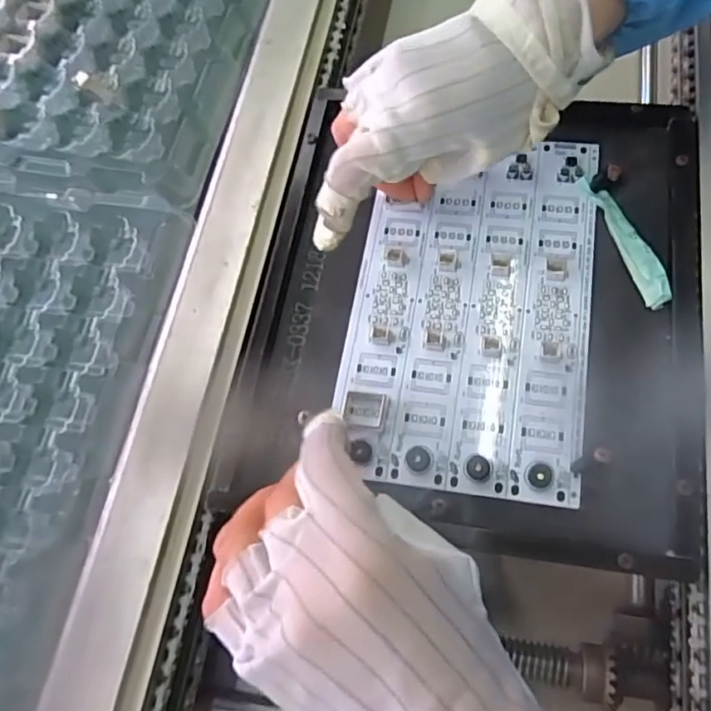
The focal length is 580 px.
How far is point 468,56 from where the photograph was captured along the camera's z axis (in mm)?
240

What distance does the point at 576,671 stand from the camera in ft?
1.027

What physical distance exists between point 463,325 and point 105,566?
8.28 inches

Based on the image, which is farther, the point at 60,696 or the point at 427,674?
the point at 60,696

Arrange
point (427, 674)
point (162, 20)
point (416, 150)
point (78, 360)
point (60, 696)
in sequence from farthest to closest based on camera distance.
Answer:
point (162, 20) → point (78, 360) → point (60, 696) → point (416, 150) → point (427, 674)

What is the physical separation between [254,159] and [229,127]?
1.23 inches

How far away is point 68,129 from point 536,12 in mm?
298

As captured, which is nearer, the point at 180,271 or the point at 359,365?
the point at 359,365

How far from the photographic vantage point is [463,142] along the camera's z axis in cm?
25.3

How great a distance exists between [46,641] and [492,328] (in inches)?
10.10

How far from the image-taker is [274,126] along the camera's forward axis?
36.2 centimetres

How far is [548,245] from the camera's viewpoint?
0.311m

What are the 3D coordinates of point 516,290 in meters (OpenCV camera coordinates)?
(0.091, -0.037, 0.306)

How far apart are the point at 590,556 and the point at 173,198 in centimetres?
30.4

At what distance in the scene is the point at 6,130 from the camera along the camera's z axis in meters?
0.397

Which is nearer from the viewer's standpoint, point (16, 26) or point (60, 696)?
point (60, 696)

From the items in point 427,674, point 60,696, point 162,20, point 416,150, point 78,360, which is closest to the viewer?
point 427,674

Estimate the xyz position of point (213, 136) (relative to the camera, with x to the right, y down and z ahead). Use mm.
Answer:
(-85, -141, 374)

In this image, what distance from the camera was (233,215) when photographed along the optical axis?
0.353 m

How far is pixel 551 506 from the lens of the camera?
0.892 ft

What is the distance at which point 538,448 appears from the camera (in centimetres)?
28.1

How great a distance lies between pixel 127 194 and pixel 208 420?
0.148 metres

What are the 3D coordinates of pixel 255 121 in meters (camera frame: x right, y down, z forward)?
(-0.058, -0.148, 0.365)
